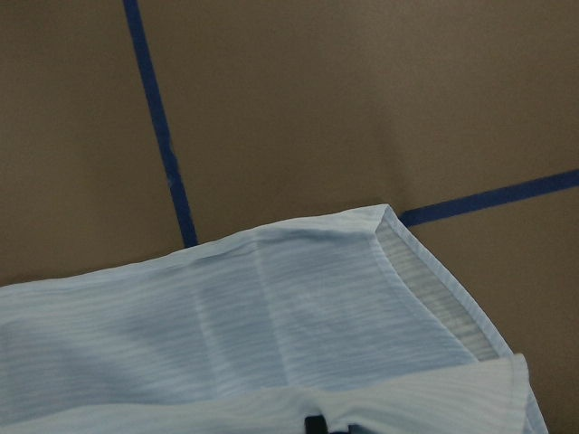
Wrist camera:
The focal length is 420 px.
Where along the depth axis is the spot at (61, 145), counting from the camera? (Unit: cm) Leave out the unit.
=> 28.4
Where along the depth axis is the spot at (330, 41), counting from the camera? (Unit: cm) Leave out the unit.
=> 26.2
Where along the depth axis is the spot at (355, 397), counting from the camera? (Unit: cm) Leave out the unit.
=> 20.0
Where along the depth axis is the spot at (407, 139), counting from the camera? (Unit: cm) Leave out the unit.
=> 25.5
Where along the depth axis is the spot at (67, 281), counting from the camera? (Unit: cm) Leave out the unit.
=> 27.6
